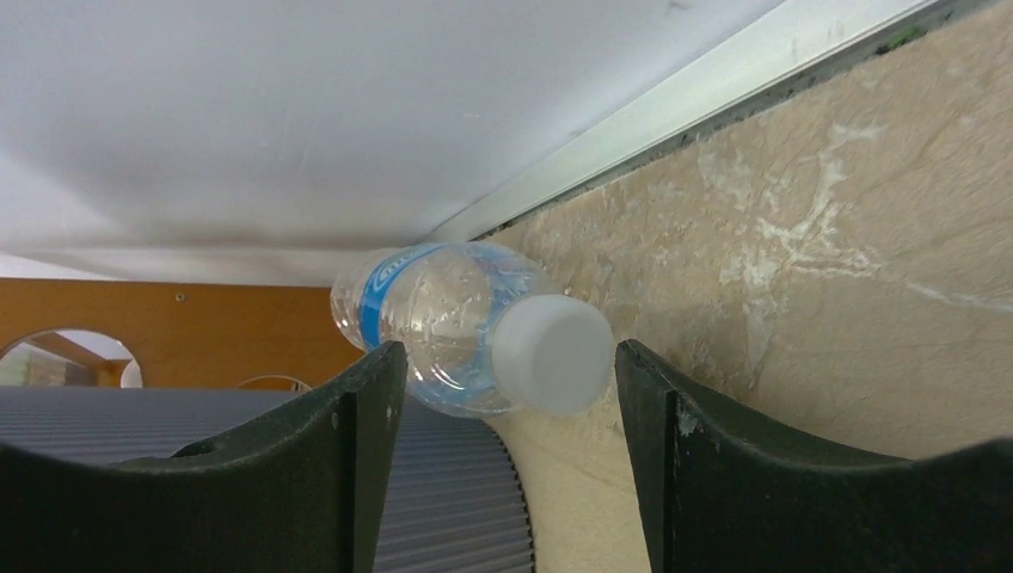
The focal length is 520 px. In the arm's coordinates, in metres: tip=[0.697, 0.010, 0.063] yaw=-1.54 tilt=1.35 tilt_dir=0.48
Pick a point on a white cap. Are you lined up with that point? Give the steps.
White cap: pixel (552, 355)
Spot straight below the gripper: (510, 348)
Error right in the image ≈ 0.024 m
Error up in the image ≈ -0.004 m
Image right, in the arm's axes = (cos(yaw), sin(yaw)) = (cos(-1.54), sin(-1.54)) = (0.031, -1.000)
Image up, in the arm's axes = (-sin(yaw), cos(yaw)) = (1.000, 0.031)
Move = error right × image right + error up × image up = 0.024 × (0.031, -1.000) + (-0.004) × (1.000, 0.031) = (-0.003, -0.024) m
Goal = tip + move = (0.697, 0.010) + (-0.003, -0.024) = (0.694, -0.014) m
Length of the move = √((-0.003)² + (-0.024)²) = 0.024 m
Lined up (within 0.02 m)? 0.024 ≥ 0.02, so no
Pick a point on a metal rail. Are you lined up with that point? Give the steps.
Metal rail: pixel (717, 84)
Spot straight below the gripper: (510, 348)
Error right in the image ≈ 0.039 m
Error up in the image ≈ 0.076 m
Image right, in the arm's axes = (cos(yaw), sin(yaw)) = (cos(-1.54), sin(-1.54)) = (0.031, -1.000)
Image up, in the arm's axes = (-sin(yaw), cos(yaw)) = (1.000, 0.031)
Move = error right × image right + error up × image up = 0.039 × (0.031, -1.000) + 0.076 × (1.000, 0.031) = (0.077, -0.037) m
Goal = tip + move = (0.697, 0.010) + (0.077, -0.037) = (0.774, -0.027) m
Length of the move = √(0.077² + (-0.037)²) = 0.085 m
Lined up (within 0.02 m)? 0.085 ≥ 0.02, so no
